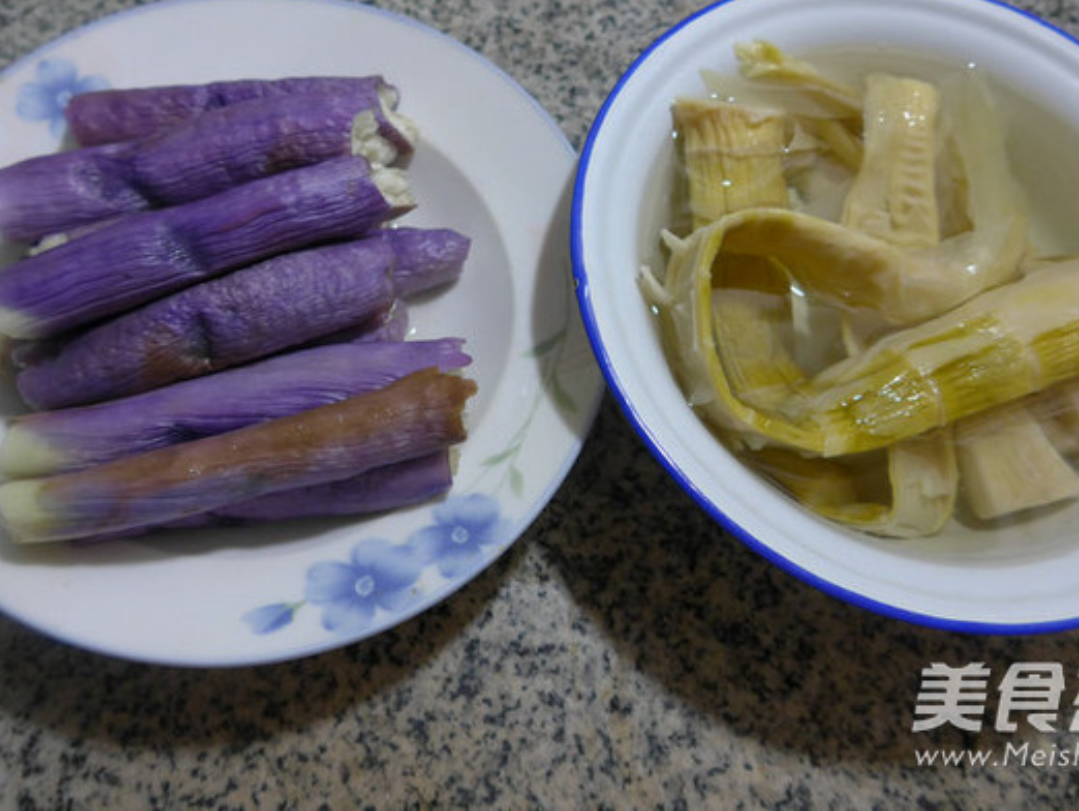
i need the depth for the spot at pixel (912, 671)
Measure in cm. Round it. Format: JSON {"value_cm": 38}
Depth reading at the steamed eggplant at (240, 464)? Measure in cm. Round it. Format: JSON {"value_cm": 34}
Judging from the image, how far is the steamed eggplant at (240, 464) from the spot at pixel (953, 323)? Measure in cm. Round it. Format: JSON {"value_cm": 22}
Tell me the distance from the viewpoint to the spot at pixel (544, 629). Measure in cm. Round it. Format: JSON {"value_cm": 38}
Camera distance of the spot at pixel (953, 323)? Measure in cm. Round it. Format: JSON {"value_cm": 36}
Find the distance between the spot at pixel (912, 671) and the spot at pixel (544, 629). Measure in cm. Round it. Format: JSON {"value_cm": 12}
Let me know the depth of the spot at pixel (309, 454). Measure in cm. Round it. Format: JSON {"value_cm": 34}
